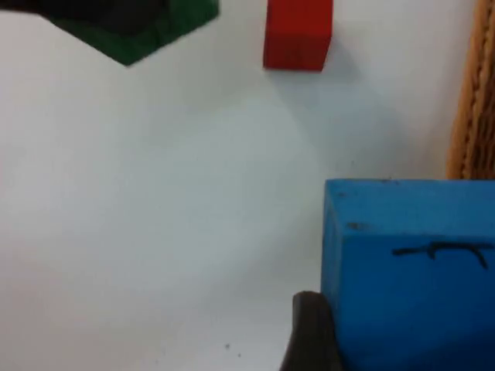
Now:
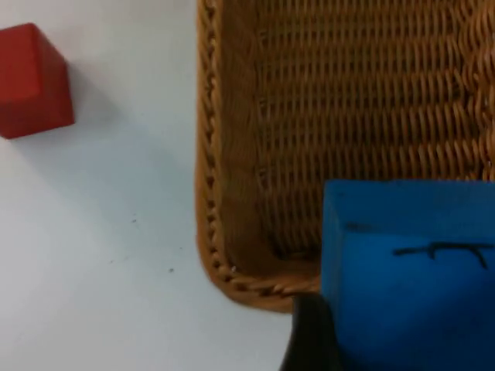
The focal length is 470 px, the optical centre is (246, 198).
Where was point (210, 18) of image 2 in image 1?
[488, 15]
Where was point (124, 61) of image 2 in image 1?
[371, 35]
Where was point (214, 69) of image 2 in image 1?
[486, 55]
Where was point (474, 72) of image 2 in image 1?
out of view
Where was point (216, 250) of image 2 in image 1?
hidden
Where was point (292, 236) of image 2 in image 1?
hidden
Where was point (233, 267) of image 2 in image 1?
hidden
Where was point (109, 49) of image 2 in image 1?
[361, 22]
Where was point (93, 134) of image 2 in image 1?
[334, 84]
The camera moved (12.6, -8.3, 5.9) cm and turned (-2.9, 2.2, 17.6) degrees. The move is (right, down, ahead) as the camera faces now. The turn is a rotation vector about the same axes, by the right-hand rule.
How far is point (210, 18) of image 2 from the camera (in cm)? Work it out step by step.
Same point in image 1: (488, 15)
Lens distortion: small
Corrected for the turn = (488, 15) rotated by (2.9, -2.2, -17.6) degrees = (401, -72)
Parallax in x = 401 - 210 = 191 px
Pixels from centre = 401 - 246 = 155 px
Depth = (focal length * move right - pixels from centre * move ahead) / parallax = (470 * 12.6 - 155 * 5.9) / 191 = (5922 - 914.5) / 191 = 5007.5 / 191 = 26.2 cm
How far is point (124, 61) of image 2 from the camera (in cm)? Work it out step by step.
Same point in image 1: (371, 35)
Lens distortion: small
Corrected for the turn = (371, 35) rotated by (2.9, -2.2, -17.6) degrees = (295, -19)
Parallax in x = 295 - 124 = 171 px
Pixels from centre = 295 - 246 = 49 px
Depth = (focal length * move right - pixels from centre * move ahead) / parallax = (470 * 12.6 - 49 * 5.9) / 171 = (5922 - 289.1) / 171 = 5632.9 / 171 = 32.9 cm
